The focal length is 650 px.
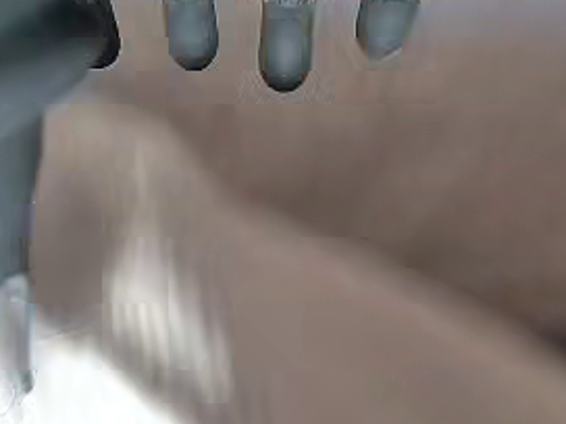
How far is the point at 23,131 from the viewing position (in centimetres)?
7.9

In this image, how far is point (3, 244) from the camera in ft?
0.274

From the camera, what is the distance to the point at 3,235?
8.3 cm

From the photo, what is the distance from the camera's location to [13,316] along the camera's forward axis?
9.2 cm
